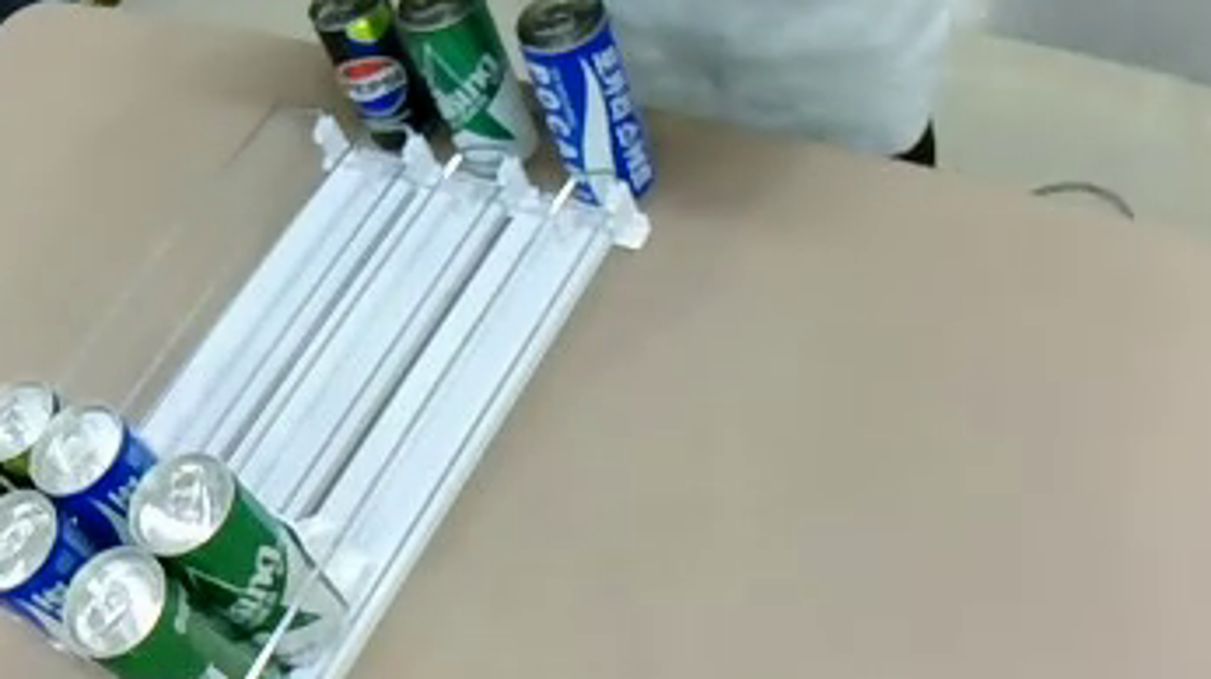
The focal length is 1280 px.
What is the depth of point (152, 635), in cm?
51.2
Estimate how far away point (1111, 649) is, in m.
0.528
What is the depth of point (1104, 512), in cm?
56.5
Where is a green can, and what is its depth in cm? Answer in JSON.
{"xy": [194, 516], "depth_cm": 53.7}
